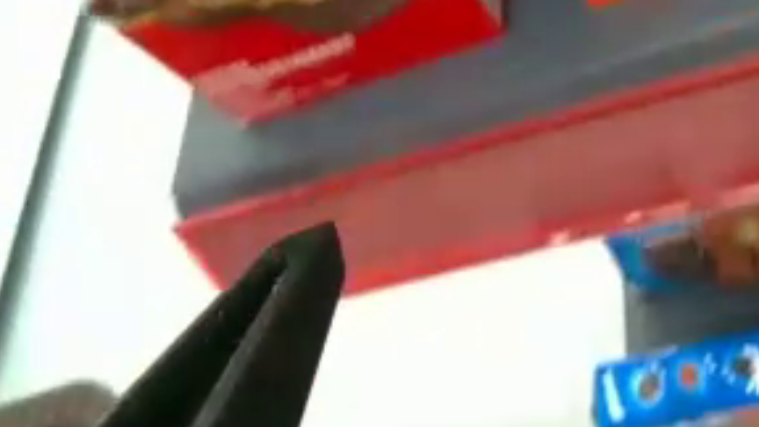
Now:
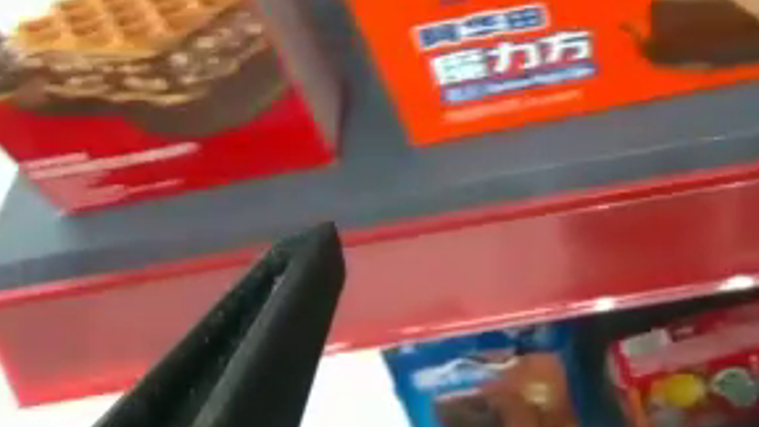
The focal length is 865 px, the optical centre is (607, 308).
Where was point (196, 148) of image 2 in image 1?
[354, 41]
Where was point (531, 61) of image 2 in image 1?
out of view
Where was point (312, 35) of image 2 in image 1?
out of view
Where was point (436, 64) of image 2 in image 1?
out of view
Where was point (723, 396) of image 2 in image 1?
out of view
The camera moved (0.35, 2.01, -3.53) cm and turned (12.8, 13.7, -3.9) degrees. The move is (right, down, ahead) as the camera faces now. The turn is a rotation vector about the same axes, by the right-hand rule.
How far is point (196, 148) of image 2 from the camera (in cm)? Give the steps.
Match in image 1: (354, 41)
Lens distortion: small
Without the rotation = (354, 41) rotated by (-12.8, -13.7, 3.9) degrees = (140, 202)
Shift in x = 140 - 196 = -56 px
Pixels from centre = 140 - 607 = -467 px
Depth = (focal length * move right - pixels from centre * move ahead) / shift = (865 * 0.35 - (-467) * (-3.53)) / (-56) = (302.75 - 1648.51) / (-56) = -1345.76 / (-56) = 24.0 cm
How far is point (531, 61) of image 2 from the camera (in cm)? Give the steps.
Match in image 1: out of view, so can't triangulate
Depth by eye ≈ 24.2 cm
